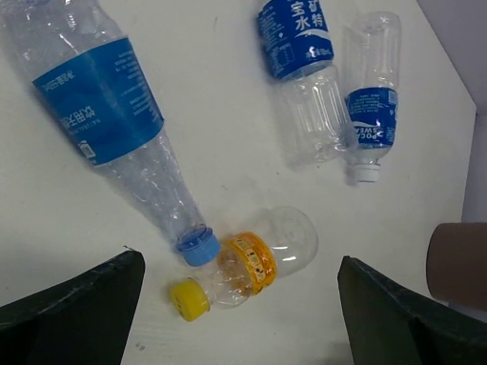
Which side of the blue-labelled bottle seen at column 372, row 70 do I nudge, left or right, so it ends up closer to the middle of the image?
Right

Splitting the image down the middle, would the right piece hold less or more of the blue-labelled bottle seen at column 372, row 70 than the left piece?
More

